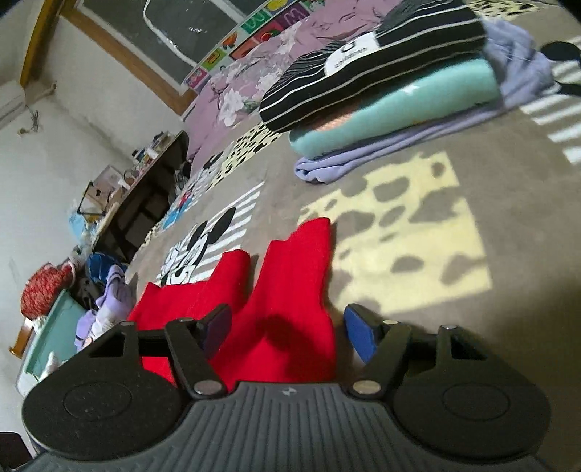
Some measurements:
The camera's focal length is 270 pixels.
### depth of point (440, 187)
A. 153 mm B. 310 mm C. 75 mm D. 37 mm
A.

### Which is more close to camera, point (71, 184) or point (343, 271)?
A. point (343, 271) B. point (71, 184)
A.

### Distance of point (288, 196) relative to point (440, 187)?
A. 173 mm B. 88 mm C. 45 mm D. 339 mm
A.

